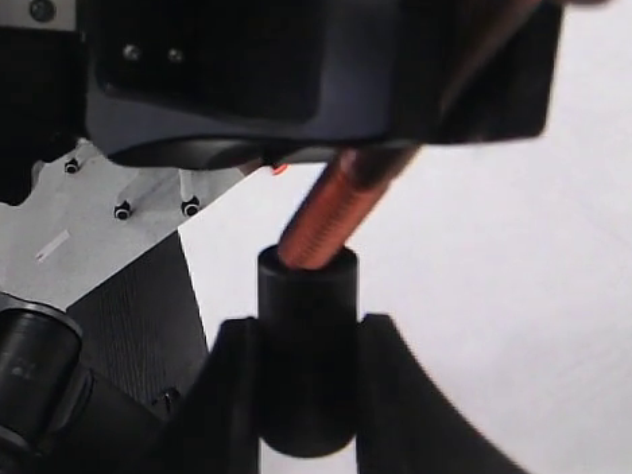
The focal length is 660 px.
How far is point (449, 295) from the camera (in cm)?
48.3
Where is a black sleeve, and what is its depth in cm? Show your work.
Pixel: (307, 298)
Endpoints: (306, 457), (308, 270)
Size in pixels = sqrt((308 - 306)^2 + (457 - 270)^2) = 187 px
True size: about 3.1 cm
Depth = focal length * true size / size in pixels = 660 * 3.1 / 187 = 10.9 cm
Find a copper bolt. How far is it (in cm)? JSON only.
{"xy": [349, 204], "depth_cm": 9.7}
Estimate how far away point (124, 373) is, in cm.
62.3
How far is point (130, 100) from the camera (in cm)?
10.9
